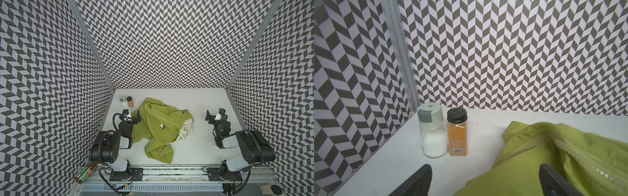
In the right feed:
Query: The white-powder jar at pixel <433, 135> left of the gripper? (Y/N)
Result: Y.
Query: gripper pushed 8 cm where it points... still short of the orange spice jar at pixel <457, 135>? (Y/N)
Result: Y.
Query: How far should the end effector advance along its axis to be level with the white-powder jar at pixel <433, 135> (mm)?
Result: Around 130 mm.
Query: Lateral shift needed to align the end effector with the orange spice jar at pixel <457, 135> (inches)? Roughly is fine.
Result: Left by 2 in.
